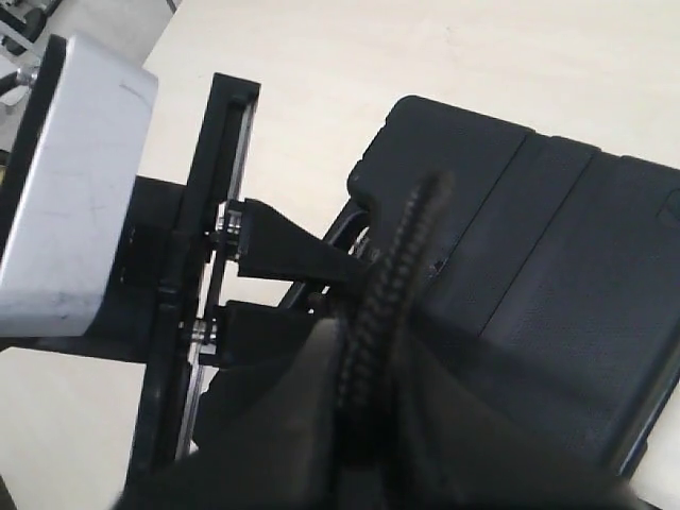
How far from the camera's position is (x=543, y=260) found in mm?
268

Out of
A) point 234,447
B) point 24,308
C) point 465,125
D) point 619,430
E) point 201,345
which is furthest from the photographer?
point 465,125

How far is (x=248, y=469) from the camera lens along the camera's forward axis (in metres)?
0.06

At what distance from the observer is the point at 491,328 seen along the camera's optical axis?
0.27 meters

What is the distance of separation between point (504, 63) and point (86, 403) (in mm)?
461

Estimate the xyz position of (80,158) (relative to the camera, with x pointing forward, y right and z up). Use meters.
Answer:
(0.142, -0.070, 0.020)

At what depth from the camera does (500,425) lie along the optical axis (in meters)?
0.07

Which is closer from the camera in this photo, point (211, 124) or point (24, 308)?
point (24, 308)

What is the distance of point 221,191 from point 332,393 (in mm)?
118

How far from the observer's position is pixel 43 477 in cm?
47.0

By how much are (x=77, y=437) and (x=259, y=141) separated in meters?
0.31

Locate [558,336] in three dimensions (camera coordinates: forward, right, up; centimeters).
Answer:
(25.0, 10.4, -4.9)

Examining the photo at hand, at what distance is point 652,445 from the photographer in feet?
0.86

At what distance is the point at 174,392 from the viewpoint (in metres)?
0.18

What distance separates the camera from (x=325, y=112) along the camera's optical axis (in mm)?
476

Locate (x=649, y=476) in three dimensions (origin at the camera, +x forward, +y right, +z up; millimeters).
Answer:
(257, 152, -119)

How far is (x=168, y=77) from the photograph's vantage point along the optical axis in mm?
636

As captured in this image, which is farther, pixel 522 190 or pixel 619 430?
pixel 522 190

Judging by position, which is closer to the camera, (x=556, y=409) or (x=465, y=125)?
(x=556, y=409)

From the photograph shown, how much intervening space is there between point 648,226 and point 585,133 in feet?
0.38

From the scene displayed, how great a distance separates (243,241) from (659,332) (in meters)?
0.19

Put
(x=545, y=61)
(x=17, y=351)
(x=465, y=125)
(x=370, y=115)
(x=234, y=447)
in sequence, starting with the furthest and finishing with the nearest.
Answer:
(x=17, y=351)
(x=370, y=115)
(x=545, y=61)
(x=465, y=125)
(x=234, y=447)

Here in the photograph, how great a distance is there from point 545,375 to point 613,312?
42 millimetres
